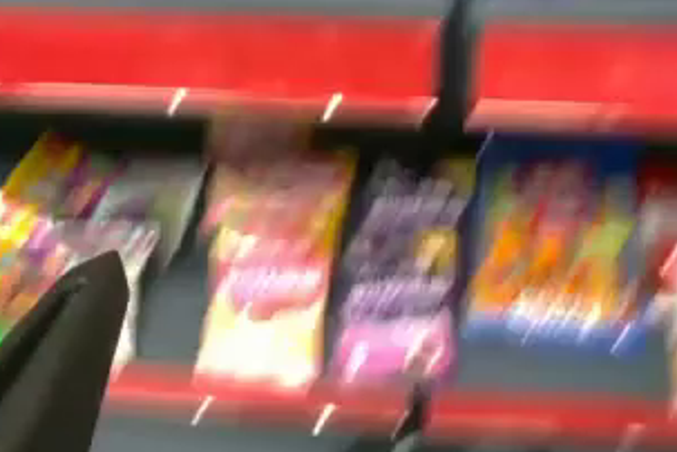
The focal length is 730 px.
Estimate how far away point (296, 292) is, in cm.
70.7
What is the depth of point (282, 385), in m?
0.69
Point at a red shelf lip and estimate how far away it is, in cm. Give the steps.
Position in the image: (327, 68)
Edge pixels: (38, 104), (42, 10)
Size in the image = √((42 - 38)² + (104 - 10)²) = 94 px
Real size ≈ 4.7 cm
Distance = focal length · real size / size in the image = 730 · 4.7 / 94 = 36.5 cm
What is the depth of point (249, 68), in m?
0.34
